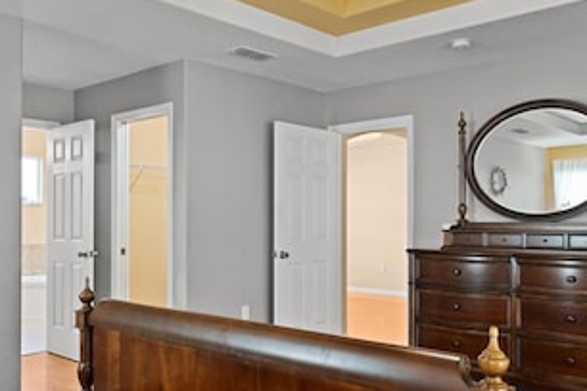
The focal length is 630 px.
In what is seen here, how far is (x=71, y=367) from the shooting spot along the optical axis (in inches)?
210

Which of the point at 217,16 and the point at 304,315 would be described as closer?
the point at 217,16

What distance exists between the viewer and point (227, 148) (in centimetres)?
517

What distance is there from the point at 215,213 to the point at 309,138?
119 centimetres

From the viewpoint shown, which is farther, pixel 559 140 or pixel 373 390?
pixel 559 140

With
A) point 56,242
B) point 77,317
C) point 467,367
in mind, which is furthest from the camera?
point 56,242

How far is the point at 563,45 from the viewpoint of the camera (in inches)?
173

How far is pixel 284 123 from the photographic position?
5.54 m

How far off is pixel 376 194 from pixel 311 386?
28.4ft

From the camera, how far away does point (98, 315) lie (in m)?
2.96

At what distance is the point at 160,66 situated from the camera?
5208mm

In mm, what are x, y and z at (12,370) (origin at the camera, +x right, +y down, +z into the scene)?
(-1727, 1090, 3925)

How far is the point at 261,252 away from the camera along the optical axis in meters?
5.38

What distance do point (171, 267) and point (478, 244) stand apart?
7.66ft

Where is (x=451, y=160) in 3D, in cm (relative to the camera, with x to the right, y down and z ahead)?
(129, -28, 507)

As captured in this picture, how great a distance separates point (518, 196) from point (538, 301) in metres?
0.96

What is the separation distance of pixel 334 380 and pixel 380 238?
863 centimetres

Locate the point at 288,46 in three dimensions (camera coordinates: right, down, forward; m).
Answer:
(-0.03, -1.04, 4.55)

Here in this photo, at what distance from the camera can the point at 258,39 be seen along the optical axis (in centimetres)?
437

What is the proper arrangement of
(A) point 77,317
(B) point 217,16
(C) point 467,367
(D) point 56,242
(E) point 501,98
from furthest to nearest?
(D) point 56,242 > (E) point 501,98 > (B) point 217,16 > (A) point 77,317 > (C) point 467,367

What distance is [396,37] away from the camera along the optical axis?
14.5 feet

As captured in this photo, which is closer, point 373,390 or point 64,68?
point 373,390

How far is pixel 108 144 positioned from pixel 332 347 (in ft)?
13.8
